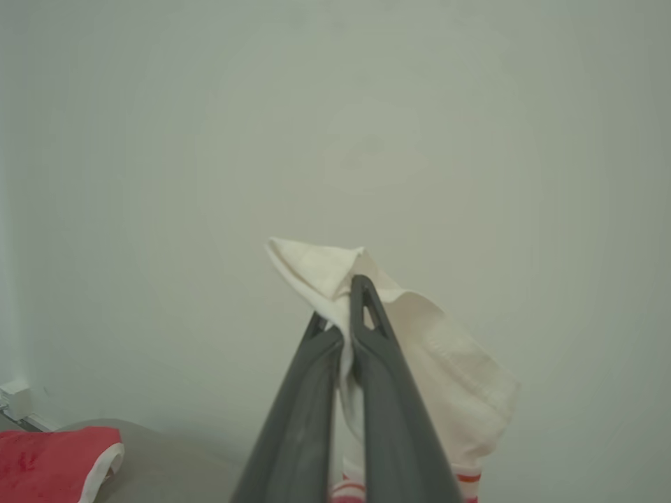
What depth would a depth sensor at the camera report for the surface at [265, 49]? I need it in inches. Somewhere near 21.2 inches.
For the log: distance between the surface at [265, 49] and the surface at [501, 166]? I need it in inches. Best guess: 15.2 inches.
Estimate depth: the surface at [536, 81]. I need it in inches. Approximately 14.8 inches.
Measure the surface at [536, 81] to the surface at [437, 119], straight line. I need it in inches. It's about 4.5 inches.
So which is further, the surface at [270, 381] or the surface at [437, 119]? The surface at [270, 381], I'd say.
